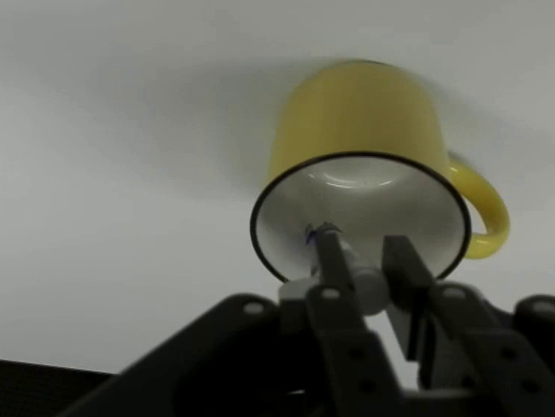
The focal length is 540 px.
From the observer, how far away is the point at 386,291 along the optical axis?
15.5 centimetres

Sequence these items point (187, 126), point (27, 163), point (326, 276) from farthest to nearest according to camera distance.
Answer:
point (27, 163) > point (187, 126) > point (326, 276)

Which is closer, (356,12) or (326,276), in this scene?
(326,276)

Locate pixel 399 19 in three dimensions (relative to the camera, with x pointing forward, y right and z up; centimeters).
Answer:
(25.6, 5.7, 8.8)

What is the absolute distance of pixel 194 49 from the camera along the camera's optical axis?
10.84 inches

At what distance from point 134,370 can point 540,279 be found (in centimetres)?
34.7

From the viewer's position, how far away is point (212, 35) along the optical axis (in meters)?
0.27

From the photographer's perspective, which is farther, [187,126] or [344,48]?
[187,126]

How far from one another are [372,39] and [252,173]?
109 millimetres

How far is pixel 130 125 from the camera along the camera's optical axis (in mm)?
313

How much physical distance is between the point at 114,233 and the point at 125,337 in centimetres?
13.7

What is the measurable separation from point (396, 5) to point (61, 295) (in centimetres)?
34.1

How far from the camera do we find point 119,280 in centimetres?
42.0

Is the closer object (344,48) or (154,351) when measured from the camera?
(154,351)

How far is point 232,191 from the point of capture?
1.127ft

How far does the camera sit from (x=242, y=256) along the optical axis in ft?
1.27

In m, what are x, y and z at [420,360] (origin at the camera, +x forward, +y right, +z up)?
(0.136, 0.035, -0.038)

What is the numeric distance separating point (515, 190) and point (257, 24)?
0.18 meters

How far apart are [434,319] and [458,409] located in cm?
2.9

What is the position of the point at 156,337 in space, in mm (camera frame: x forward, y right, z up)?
(473, -105, -112)

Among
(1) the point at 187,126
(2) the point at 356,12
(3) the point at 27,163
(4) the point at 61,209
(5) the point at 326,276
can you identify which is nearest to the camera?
(5) the point at 326,276

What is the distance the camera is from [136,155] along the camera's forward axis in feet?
1.08

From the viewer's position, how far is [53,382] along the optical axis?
771 mm
